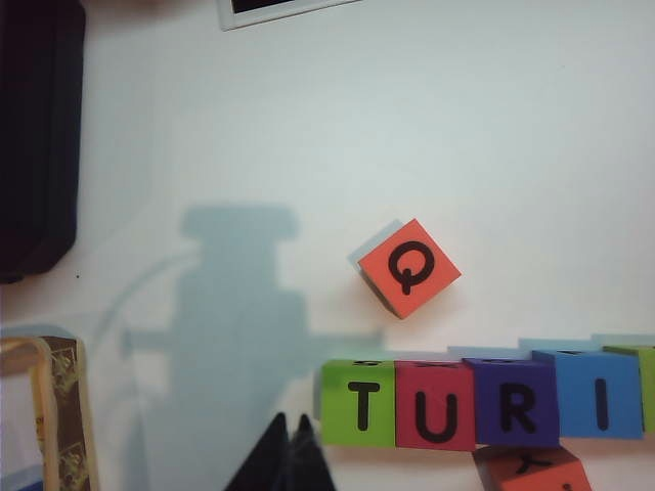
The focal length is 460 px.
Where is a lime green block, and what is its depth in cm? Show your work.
Location: (358, 394)
Opposite edges: (358, 361), (358, 445)
Size in pixels = 445 - 361 = 84 px
Actual size ≈ 5.3 cm
Depth = focal length × actual size / size in pixels = 460 × 5.3 / 84 = 29.0 cm
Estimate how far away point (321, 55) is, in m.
0.401
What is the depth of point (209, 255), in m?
0.387
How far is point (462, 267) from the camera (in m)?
0.361
